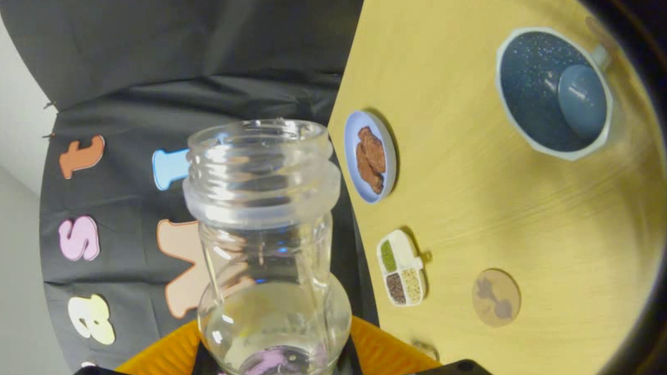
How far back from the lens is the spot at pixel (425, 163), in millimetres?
It's about 414 mm away.
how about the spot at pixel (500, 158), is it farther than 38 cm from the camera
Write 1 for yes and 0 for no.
0
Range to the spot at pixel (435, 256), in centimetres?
I'd say 39.6 cm.
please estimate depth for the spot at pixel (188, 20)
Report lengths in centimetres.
I'd say 73.6 cm.
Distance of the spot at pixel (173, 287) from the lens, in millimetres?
Somewhere near 677 mm.
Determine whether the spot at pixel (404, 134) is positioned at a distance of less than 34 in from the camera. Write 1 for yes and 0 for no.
1
